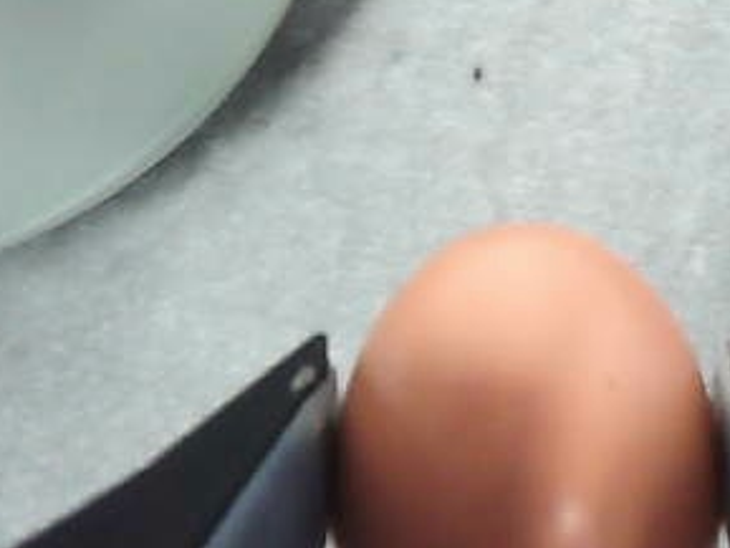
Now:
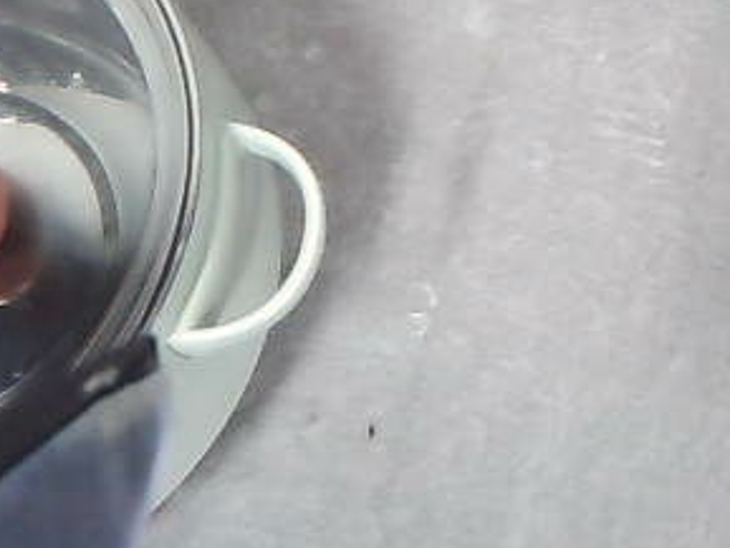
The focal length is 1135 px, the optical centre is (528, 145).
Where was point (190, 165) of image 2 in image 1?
out of view
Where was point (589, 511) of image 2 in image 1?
out of view
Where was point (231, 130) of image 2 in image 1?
out of view
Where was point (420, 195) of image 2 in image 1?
out of view
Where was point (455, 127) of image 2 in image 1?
out of view
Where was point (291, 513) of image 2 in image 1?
on the gripper
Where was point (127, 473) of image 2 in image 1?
on the gripper
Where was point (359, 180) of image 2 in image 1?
out of view
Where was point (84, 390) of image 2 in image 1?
on the gripper
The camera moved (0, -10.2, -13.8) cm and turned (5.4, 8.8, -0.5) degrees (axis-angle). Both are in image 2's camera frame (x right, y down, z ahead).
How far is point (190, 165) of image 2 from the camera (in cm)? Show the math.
Same point in image 1: out of view, so can't triangulate
Estimated depth ≈ 33.6 cm
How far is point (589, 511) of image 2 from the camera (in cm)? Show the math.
Same point in image 1: out of view, so can't triangulate
Estimated depth ≈ 43.2 cm
